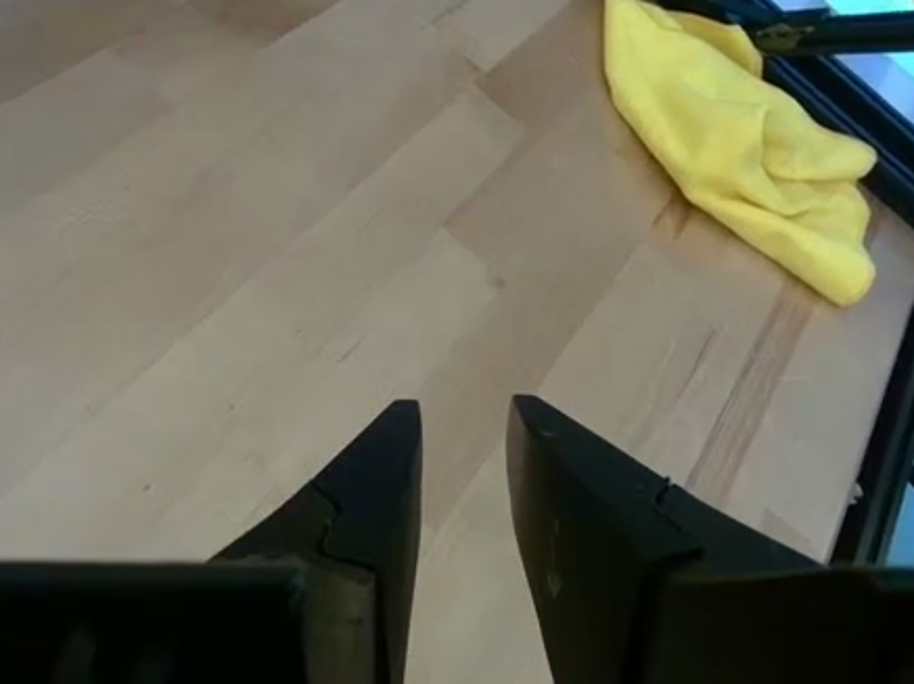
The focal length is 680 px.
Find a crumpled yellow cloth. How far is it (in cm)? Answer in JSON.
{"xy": [747, 120], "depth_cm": 43.1}
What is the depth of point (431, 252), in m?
0.37
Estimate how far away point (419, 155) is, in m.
0.39
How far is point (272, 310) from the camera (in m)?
0.33
